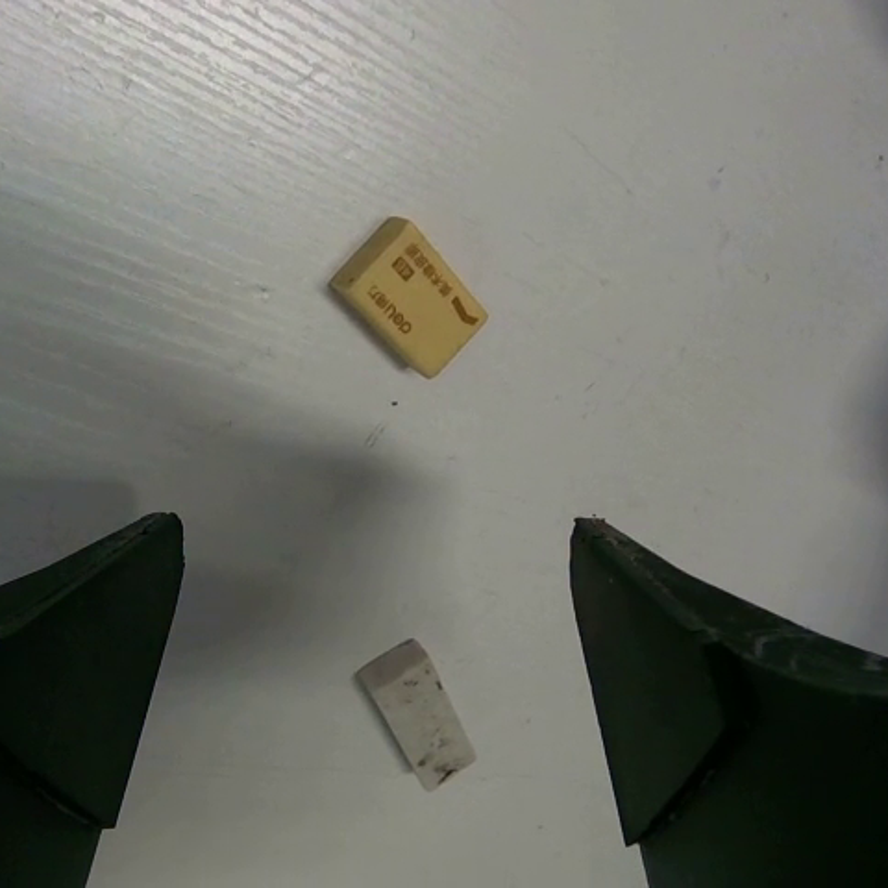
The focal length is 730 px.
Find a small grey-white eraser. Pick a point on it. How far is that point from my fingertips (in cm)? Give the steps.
Where the fingertips would meet: pixel (372, 532), depth ≈ 14.9 cm
Small grey-white eraser: pixel (398, 679), depth ≈ 21.5 cm
Forward = object depth − fingertip depth = 21.5 − 14.9 = 6.6 cm
Right of the fingertips ≈ 0.5 cm
Down from the fingertips ≈ 5.1 cm
Distance = √(forward² + right² + down²) = √(6.6² + 0.5² + 5.1²) = 8.4 cm
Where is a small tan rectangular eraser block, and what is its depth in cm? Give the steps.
Position in the image: (394, 282)
Edges: (362, 246), (462, 345)
Apparent size = √((462 − 362)² + (345 − 246)²) = 141 px
Actual size ≈ 3.4 cm
Distance = focal length × actual size / apparent size = 730 × 3.4 / 141 = 17.6 cm
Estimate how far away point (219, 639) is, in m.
0.196
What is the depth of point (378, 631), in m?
0.219
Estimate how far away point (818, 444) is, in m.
0.276
